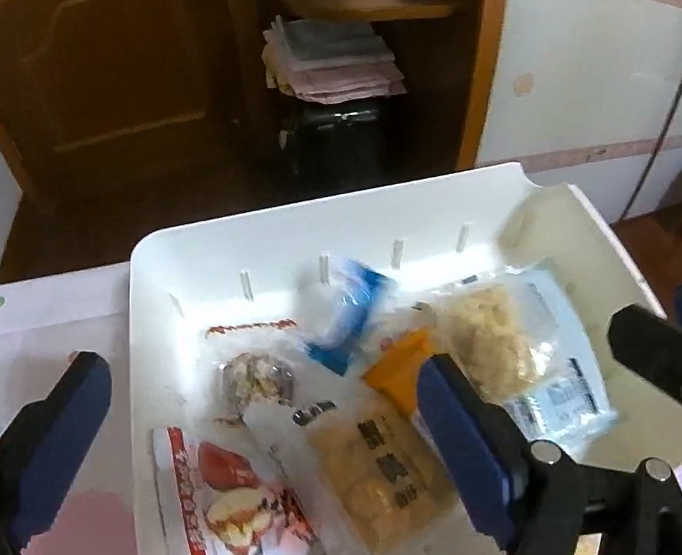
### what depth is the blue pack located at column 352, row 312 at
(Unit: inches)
11.7 inches.

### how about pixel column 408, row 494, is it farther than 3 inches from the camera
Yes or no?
Yes.

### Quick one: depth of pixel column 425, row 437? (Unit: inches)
9.6 inches.

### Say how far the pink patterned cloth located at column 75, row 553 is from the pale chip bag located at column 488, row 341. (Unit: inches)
11.6 inches.

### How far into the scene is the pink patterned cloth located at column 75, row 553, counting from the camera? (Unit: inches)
8.3 inches.

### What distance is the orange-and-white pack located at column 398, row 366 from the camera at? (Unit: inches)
10.6 inches.

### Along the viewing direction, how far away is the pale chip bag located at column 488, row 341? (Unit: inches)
10.0 inches.

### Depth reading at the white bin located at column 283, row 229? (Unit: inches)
11.4 inches.

